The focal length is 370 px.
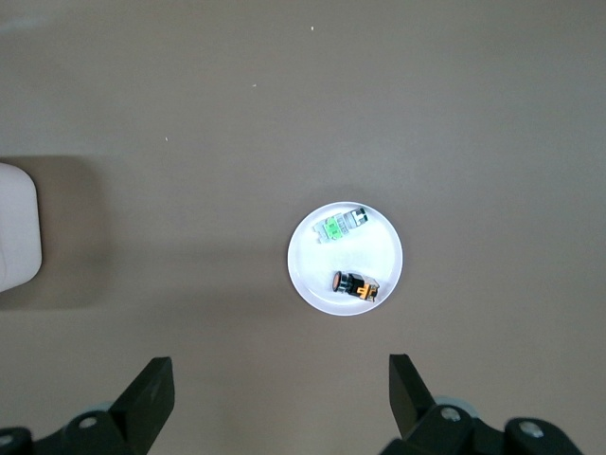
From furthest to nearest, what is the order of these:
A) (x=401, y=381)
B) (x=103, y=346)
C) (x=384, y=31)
(x=103, y=346) → (x=384, y=31) → (x=401, y=381)

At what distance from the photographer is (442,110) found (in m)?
0.58

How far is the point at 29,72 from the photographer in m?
0.59

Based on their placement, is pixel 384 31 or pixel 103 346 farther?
pixel 103 346

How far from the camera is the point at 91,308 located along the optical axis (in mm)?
619

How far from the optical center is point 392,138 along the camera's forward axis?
590 millimetres

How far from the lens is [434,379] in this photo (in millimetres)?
619

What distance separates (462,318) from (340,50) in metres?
0.48

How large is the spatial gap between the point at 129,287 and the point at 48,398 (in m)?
0.25

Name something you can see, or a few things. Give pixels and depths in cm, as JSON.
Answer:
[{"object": "orange switch", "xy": [357, 285], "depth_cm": 57.3}, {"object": "large white lidded box", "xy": [17, 238], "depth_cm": 54.3}, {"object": "small white plate", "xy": [379, 257], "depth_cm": 60.1}, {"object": "green-and-grey switch", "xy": [340, 227], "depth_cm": 57.3}]

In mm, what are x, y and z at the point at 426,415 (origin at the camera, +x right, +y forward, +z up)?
(36, 108, -55)

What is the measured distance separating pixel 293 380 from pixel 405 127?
46.1 cm

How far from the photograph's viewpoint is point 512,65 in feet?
1.89

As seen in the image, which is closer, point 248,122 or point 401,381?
point 401,381

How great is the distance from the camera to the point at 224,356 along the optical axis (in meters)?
0.62

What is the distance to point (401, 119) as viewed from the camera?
587mm

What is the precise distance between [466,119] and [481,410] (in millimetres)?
489

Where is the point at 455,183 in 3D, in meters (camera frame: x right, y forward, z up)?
(0.245, 0.594, 0.074)
